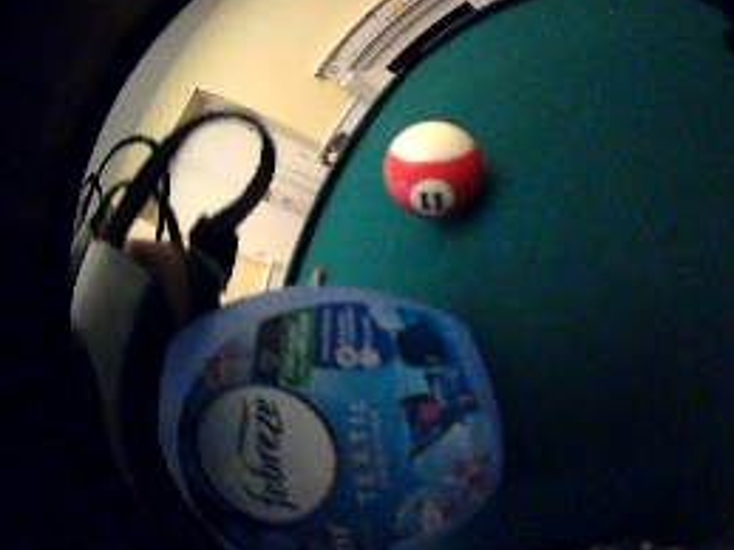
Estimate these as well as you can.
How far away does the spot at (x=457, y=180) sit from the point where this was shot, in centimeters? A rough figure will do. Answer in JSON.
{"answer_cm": 10}

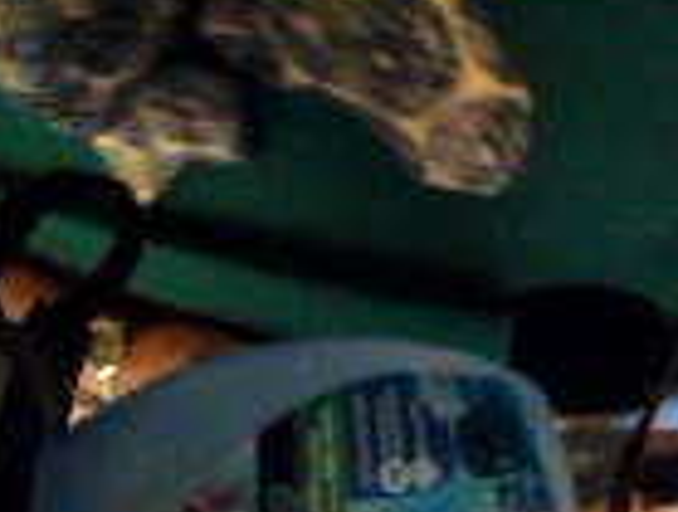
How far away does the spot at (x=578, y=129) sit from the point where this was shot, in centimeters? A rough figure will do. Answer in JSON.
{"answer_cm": 12}

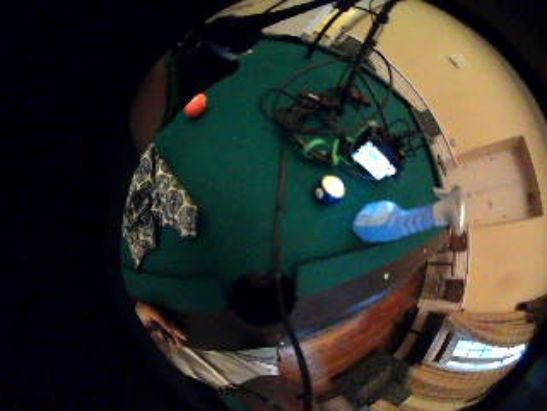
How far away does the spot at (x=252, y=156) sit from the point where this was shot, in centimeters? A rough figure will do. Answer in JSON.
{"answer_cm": 24}

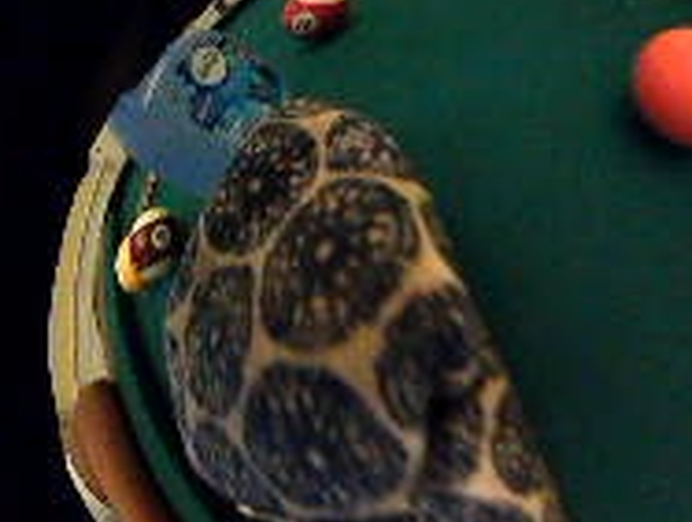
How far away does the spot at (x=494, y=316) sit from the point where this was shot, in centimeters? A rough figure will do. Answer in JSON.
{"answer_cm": 11}

